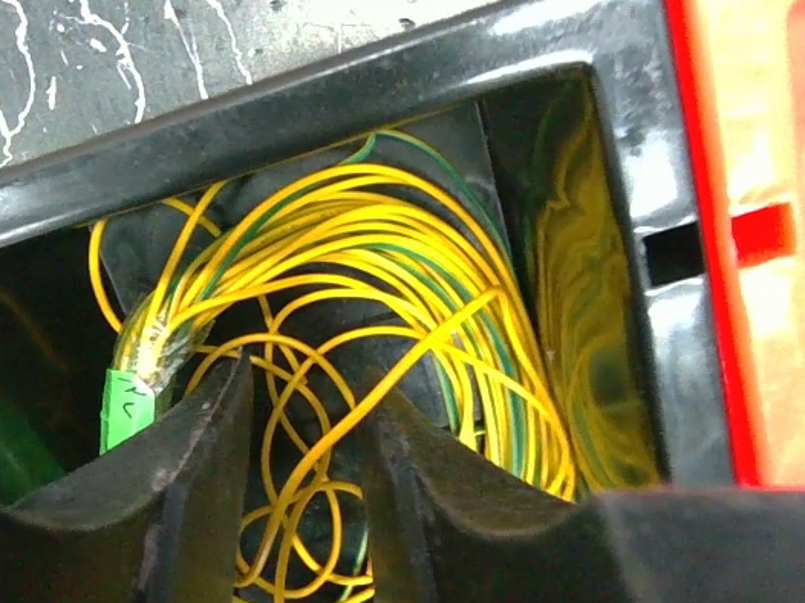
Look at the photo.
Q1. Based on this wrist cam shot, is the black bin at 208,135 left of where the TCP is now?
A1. yes

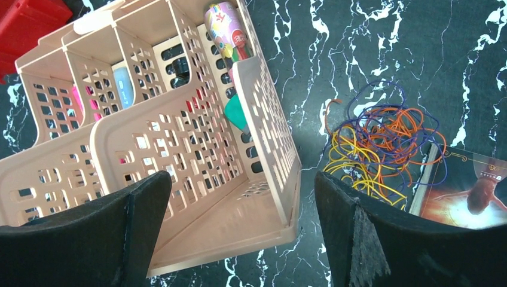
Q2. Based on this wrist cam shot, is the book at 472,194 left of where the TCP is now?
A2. no

